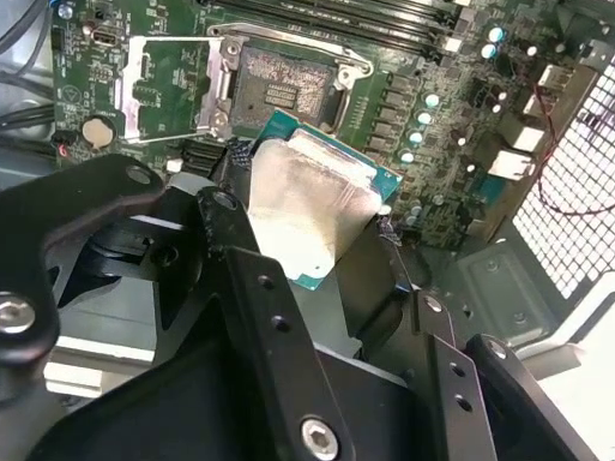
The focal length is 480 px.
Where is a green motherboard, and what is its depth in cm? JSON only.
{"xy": [398, 48], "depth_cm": 28.3}
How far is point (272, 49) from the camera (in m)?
0.28
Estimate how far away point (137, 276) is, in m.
0.10
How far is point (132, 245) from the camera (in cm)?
10.3
